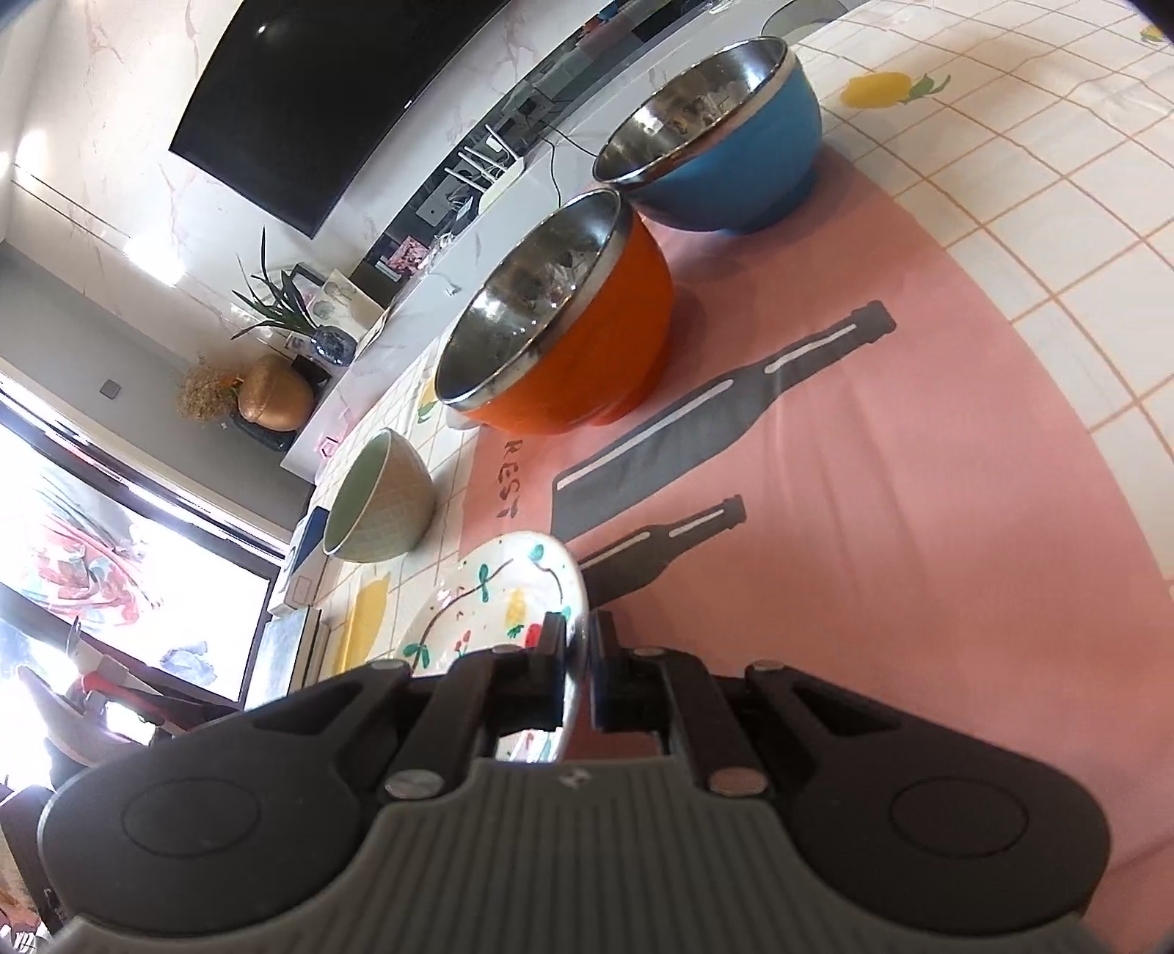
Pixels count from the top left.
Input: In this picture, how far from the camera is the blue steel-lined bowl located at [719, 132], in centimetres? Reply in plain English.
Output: Relative to the camera, the blue steel-lined bowl located at [719, 132] sits at a depth of 18.0 centimetres.
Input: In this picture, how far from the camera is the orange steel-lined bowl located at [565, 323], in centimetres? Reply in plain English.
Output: Relative to the camera, the orange steel-lined bowl located at [565, 323] sits at a depth of 19.2 centimetres.
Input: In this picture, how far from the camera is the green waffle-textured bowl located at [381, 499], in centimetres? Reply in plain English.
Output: Relative to the camera, the green waffle-textured bowl located at [381, 499] sits at a depth of 32.1 centimetres.
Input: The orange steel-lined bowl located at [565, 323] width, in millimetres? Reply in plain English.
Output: The orange steel-lined bowl located at [565, 323] measures 107 millimetres across.
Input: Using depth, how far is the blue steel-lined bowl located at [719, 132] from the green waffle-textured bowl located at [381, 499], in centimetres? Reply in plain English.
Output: A straight line from the blue steel-lined bowl located at [719, 132] to the green waffle-textured bowl located at [381, 499] would be 26.9 centimetres long.
